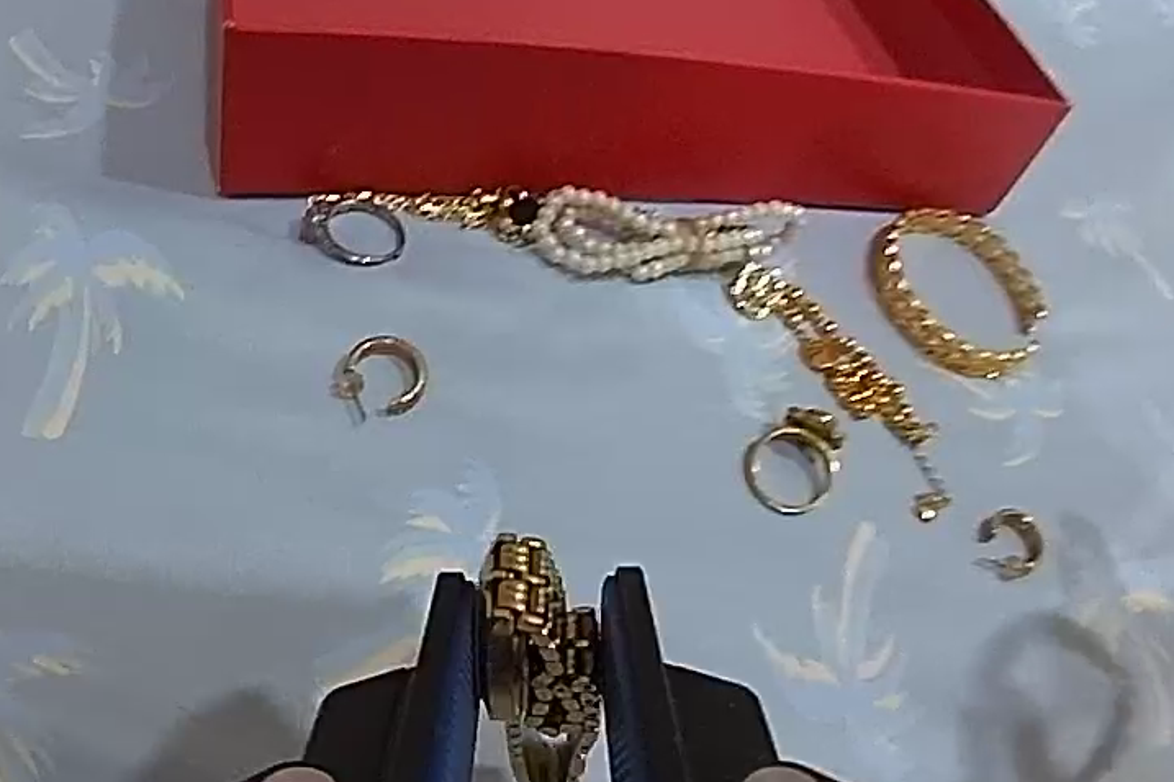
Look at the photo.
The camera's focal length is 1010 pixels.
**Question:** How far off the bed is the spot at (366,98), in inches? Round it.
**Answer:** 1

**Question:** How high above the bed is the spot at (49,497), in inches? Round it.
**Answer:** 0

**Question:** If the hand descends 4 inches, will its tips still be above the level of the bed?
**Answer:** no

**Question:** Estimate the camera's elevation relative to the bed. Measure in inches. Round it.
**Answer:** 7

